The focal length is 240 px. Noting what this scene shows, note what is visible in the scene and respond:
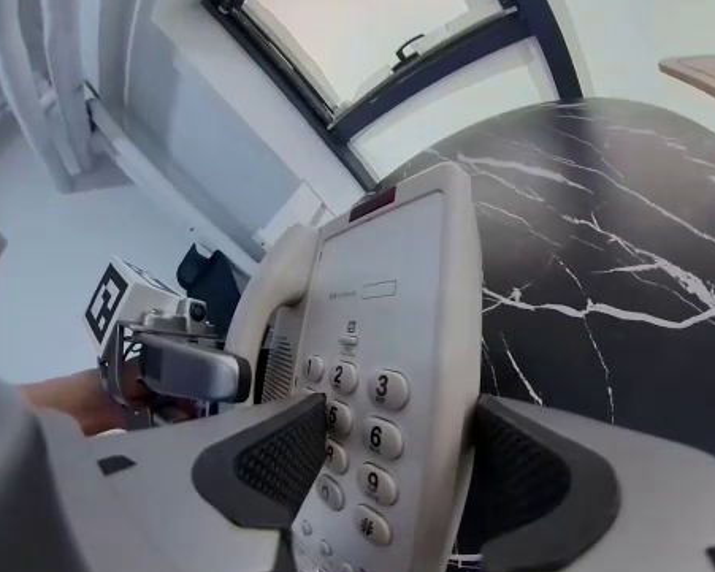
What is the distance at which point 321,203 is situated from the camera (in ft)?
2.862

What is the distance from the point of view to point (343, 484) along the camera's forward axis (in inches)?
3.32

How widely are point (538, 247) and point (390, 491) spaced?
0.717 ft

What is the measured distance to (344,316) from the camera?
0.107 m

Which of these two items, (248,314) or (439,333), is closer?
(439,333)

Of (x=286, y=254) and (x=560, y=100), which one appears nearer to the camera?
(x=286, y=254)

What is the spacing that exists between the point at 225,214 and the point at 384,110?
1085 mm

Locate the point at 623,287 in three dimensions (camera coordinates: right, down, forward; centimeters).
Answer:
(18.4, 0.1, 10.6)

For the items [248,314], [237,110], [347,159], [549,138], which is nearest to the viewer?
[248,314]

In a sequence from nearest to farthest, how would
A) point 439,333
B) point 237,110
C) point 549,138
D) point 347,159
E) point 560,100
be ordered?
1. point 439,333
2. point 549,138
3. point 560,100
4. point 237,110
5. point 347,159

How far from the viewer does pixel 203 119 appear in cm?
83.7

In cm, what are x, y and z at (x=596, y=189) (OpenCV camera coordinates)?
(23.6, -10.1, 15.9)

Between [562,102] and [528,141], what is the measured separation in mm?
172

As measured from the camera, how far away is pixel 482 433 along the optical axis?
6.5 cm

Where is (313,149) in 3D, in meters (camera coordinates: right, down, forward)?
(-0.205, -0.580, 0.960)

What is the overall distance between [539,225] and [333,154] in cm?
104.7

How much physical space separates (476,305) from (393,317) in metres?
0.031

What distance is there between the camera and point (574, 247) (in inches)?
5.97

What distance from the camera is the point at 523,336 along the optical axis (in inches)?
5.80

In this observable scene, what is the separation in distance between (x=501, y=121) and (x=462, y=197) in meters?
0.514

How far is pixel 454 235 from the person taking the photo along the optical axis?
0.082m

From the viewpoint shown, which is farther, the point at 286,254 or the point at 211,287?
the point at 211,287

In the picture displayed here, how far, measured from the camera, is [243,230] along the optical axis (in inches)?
56.61
